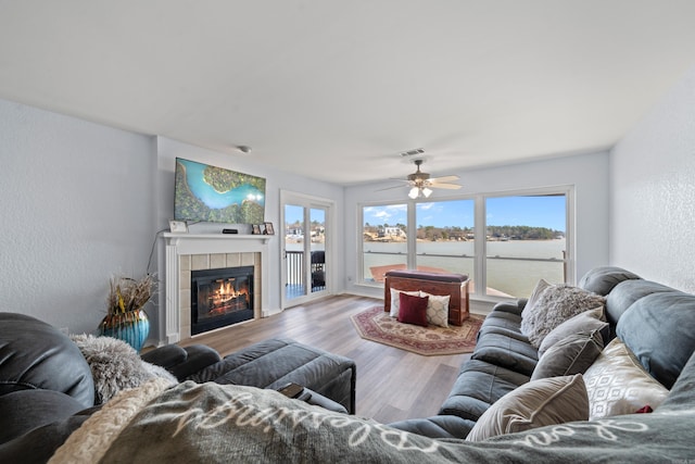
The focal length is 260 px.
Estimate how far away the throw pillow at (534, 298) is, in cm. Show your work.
Edges: (550, 282), (521, 316)
Actual size ≈ 39.0 cm
Apparent size = √((550 − 521)² + (316 − 282)²) = 45 px
Depth = focal length × actual size / apparent size = 260 × 39.0 / 45 = 225.3 cm
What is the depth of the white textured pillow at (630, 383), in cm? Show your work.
Edges: (601, 351), (656, 408)
Actual size ≈ 27.4 cm
Apparent size = √((656 − 601)² + (408 − 351)²) = 79 px
Depth = focal length × actual size / apparent size = 260 × 27.4 / 79 = 90.2 cm
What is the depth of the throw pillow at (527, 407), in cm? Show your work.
Edges: (465, 437), (589, 413)
Actual size ≈ 36.8 cm
Apparent size = √((589 − 465)² + (437 − 413)²) = 126 px
Depth = focal length × actual size / apparent size = 260 × 36.8 / 126 = 75.9 cm
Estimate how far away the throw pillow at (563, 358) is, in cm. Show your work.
Edges: (530, 379), (602, 330)
Actual size ≈ 39.4 cm
Apparent size = √((602 − 530)² + (379 − 330)²) = 87 px
Depth = focal length × actual size / apparent size = 260 × 39.4 / 87 = 117.7 cm
